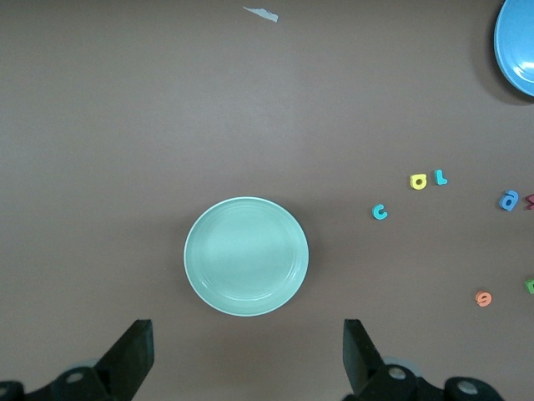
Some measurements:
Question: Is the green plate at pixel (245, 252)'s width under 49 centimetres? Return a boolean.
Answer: True

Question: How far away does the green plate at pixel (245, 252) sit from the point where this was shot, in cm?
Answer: Somewhere near 53.5 centimetres.

